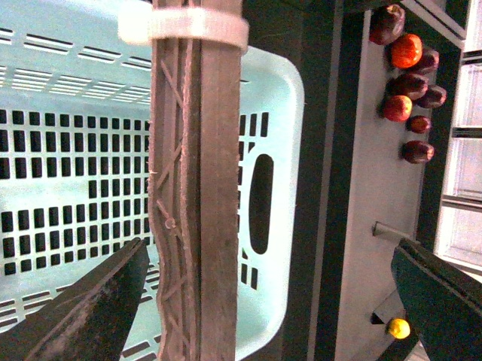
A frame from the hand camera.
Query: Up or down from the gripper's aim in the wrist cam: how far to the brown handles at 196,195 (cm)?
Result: up by 2.0
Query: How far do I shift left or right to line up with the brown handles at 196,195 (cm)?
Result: left by 2.2
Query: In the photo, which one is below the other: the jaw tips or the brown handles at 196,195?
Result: the jaw tips
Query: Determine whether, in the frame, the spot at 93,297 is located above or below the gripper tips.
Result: below
